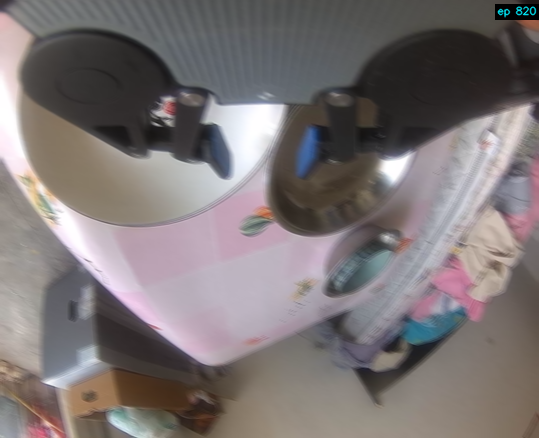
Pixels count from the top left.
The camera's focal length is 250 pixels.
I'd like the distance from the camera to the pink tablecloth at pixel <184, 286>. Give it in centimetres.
~31.2 cm
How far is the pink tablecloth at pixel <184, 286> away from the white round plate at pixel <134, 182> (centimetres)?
~17.7 cm
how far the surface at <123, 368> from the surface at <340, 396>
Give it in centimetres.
~163.0 cm
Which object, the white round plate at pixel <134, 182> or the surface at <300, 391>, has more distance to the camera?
the surface at <300, 391>
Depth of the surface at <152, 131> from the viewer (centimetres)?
~8.1 cm
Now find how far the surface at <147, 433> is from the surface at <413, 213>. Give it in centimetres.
~105.4 cm
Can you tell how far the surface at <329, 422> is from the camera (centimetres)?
~143.6 cm
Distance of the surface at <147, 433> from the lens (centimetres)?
~59.9 cm
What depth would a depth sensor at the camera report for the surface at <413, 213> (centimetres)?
~46.5 cm
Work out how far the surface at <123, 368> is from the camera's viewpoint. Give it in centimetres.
~58.8 cm
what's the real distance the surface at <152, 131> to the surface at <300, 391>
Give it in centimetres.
~198.9 cm
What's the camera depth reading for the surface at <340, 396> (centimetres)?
~156.8 cm
